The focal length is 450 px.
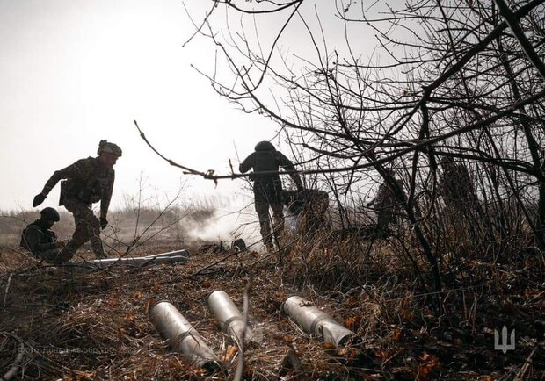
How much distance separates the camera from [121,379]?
2389 mm

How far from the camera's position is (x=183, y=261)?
18.1 feet

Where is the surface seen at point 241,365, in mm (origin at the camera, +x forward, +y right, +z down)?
(720, -50, 282)

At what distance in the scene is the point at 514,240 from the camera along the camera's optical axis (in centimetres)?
347

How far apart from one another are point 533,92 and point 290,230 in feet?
8.22

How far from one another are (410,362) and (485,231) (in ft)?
5.40

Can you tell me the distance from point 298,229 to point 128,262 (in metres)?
1.88

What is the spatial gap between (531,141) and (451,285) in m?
1.25

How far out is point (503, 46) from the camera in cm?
312

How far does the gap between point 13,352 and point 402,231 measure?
9.61 feet

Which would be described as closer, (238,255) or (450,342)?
(450,342)

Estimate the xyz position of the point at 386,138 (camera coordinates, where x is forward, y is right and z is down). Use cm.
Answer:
(140, 36, -16)

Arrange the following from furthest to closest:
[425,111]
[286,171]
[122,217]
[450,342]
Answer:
1. [122,217]
2. [450,342]
3. [425,111]
4. [286,171]

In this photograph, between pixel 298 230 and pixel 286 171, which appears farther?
pixel 298 230

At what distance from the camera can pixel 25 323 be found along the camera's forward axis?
9.85 ft

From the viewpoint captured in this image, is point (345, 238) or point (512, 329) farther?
point (345, 238)

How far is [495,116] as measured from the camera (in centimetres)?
117

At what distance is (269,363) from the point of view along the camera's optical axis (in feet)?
7.77

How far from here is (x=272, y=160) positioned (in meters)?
7.43

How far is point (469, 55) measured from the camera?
4.74ft

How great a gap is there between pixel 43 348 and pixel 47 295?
1121mm

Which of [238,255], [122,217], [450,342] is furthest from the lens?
[122,217]

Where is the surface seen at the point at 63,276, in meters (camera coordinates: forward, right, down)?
(4.02, -1.87, 0.77)
